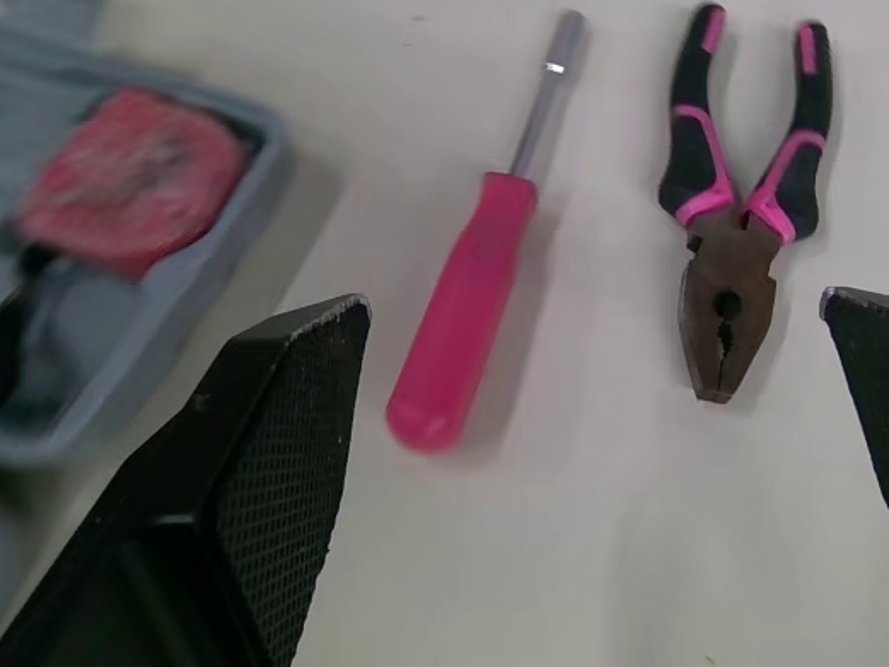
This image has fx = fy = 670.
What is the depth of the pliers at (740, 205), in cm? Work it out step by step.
True span ≈ 4.8 cm
Opposite edges: (660, 196), (817, 215)
Span in the image = √((817 - 660)² + (215 - 196)²) = 158 px
Distance from the camera = focal length · true span / span in the image = 670 · 4.8 / 158 = 20.4 cm
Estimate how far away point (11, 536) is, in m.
0.156
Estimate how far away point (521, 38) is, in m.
0.256
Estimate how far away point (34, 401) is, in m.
0.175
